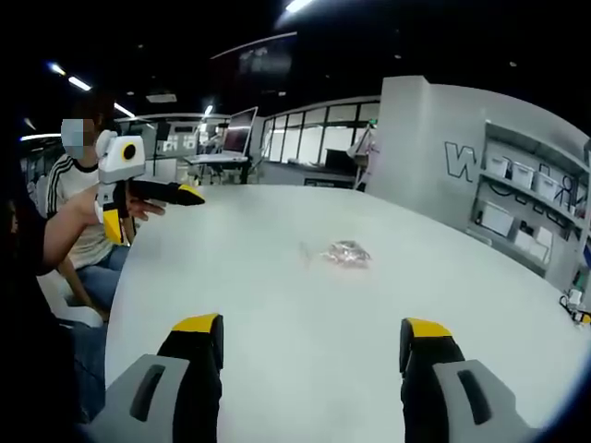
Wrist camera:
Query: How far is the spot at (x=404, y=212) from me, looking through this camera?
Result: About 0.90 m
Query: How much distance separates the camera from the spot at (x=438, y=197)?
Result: About 2.23 m
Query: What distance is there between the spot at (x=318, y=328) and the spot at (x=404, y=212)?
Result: About 0.87 m
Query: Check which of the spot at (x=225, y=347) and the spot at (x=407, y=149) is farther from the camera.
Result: The spot at (x=407, y=149)
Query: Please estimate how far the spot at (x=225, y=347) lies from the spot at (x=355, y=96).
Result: About 4.43 m
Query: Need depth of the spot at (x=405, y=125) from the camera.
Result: About 2.26 m
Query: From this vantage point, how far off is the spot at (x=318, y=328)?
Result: About 0.19 m
